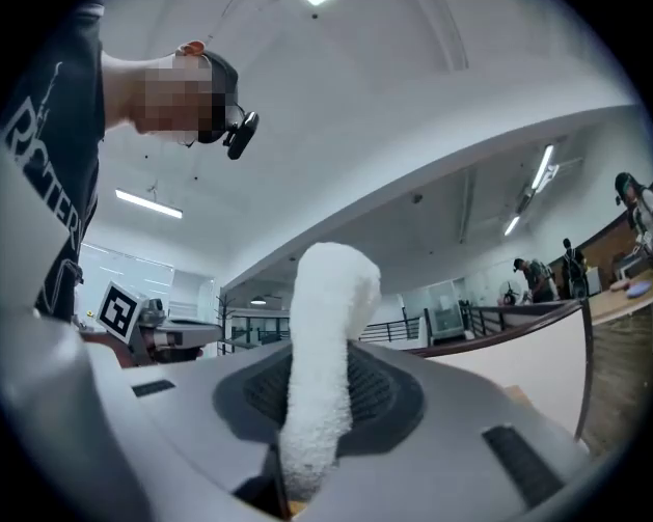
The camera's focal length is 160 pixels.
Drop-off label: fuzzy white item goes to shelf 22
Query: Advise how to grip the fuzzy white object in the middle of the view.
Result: Grip it gently around its narrower lower part.
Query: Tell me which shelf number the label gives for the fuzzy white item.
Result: The label gives shelf 22.
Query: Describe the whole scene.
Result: A fisheye view shows a fuzzy white object standing upright in front of a grey surface with dark patches. A person in a dark printed shirt and headgear is on the left, beside a black-and-white marker tag. Behind them is a bright indoor space with white walls, ceiling lights, railings and several people on the right.
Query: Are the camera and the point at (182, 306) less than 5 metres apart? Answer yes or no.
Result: Yes.
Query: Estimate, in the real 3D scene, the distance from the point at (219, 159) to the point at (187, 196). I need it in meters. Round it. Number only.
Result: 1.2
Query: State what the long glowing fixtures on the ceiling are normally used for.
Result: They are normally used to light up a room.
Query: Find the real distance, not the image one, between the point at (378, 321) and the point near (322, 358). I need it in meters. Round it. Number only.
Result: 6.4
